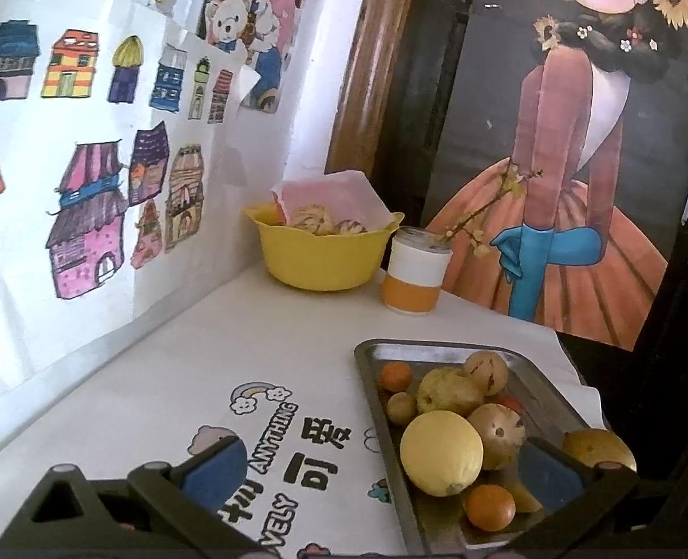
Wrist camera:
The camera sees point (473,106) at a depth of 80.5cm.
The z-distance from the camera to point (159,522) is 7.0cm.
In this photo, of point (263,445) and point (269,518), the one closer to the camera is point (269,518).
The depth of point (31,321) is 22.6cm.
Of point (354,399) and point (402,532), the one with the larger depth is point (354,399).
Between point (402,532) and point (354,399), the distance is 15.3cm.
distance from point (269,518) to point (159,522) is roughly 17.3cm
